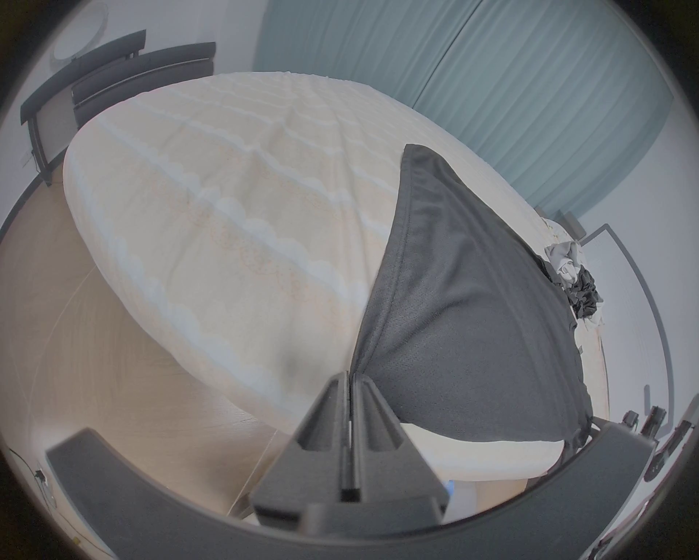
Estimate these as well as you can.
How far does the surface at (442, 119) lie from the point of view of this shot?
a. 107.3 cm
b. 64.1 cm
a
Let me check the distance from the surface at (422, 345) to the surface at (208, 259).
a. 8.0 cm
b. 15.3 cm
b
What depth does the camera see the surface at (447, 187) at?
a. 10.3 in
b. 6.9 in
a
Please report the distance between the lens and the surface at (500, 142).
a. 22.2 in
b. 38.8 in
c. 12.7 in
b
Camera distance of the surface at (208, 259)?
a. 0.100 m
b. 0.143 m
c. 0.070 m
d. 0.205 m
a
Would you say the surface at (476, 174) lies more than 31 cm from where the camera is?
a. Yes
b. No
a
